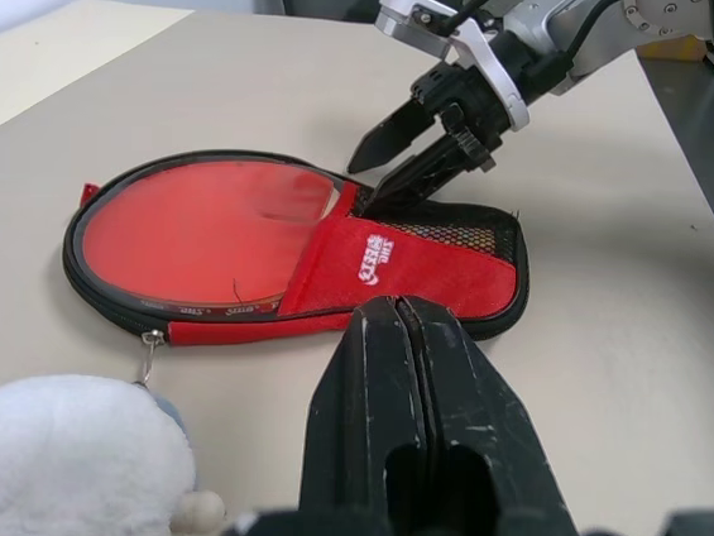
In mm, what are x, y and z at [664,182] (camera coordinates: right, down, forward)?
(233, -65, 375)

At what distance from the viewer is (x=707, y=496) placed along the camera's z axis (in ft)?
0.65

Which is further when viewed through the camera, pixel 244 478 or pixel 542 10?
pixel 542 10

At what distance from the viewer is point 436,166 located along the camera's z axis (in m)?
0.30

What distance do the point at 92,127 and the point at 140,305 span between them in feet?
0.85

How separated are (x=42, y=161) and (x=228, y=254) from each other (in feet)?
0.70

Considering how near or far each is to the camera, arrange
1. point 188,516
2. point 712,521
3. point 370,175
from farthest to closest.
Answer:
1. point 370,175
2. point 188,516
3. point 712,521

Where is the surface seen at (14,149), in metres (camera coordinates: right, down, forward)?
(-0.278, -0.096, 0.398)

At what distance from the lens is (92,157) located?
1.275 ft

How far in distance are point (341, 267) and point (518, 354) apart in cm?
10.1

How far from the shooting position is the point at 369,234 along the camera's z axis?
0.28 m

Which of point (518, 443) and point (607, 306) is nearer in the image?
point (518, 443)

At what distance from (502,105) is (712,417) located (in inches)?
7.38

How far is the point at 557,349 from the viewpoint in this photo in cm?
25.4

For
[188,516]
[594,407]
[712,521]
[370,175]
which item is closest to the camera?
[712,521]

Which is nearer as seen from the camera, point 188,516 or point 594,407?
point 188,516

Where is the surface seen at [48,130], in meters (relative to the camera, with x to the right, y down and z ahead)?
(-0.265, -0.118, 0.423)

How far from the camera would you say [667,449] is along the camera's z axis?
0.21 meters

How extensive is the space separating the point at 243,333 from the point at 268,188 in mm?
122

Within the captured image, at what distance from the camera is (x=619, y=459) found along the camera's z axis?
211 millimetres

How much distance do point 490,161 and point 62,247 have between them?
0.26m

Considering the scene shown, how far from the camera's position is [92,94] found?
1.577 feet

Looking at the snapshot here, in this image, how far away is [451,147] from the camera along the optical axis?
0.967 feet
